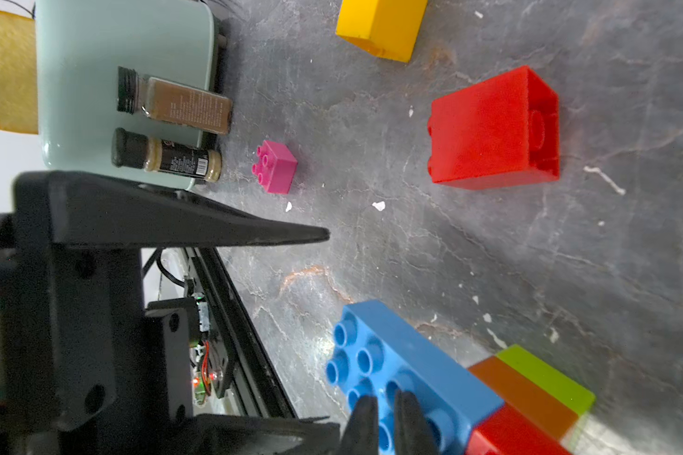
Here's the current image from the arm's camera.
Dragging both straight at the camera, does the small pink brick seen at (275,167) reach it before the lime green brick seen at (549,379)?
No.
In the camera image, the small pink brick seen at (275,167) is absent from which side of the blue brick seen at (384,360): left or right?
Right.
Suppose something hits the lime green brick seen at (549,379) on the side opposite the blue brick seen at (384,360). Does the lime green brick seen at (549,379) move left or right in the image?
Left.
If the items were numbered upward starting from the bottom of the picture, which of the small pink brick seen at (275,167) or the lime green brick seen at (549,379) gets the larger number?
The small pink brick.
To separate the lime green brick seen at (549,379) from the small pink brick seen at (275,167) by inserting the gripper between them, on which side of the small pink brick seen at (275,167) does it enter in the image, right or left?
Right.
